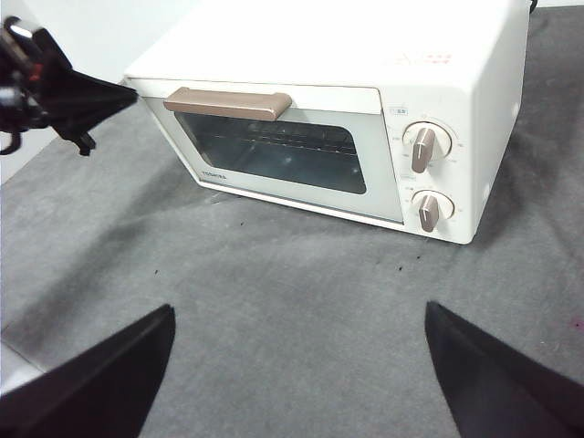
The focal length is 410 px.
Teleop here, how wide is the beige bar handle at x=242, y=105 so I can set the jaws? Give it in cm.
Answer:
2.3 cm
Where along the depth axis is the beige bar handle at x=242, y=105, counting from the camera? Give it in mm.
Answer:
354 mm
